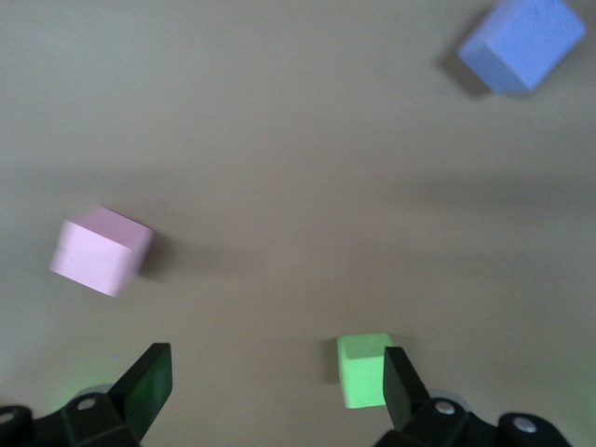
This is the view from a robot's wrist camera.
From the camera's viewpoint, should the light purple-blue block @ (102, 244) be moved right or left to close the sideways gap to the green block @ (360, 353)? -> right
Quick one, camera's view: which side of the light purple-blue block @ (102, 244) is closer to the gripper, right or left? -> right
